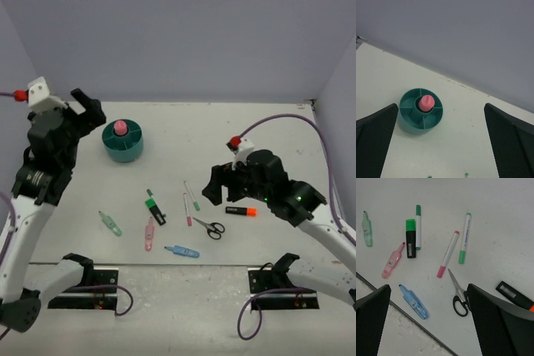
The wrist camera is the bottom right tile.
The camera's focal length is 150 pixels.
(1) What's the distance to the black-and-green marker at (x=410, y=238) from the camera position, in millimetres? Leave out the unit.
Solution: 403
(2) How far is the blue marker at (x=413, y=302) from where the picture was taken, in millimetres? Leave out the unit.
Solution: 390
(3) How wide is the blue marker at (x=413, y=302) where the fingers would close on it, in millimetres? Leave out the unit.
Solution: 29
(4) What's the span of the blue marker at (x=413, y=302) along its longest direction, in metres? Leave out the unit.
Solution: 0.116
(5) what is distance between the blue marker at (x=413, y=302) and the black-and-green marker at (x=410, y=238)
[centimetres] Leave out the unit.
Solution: 16.6
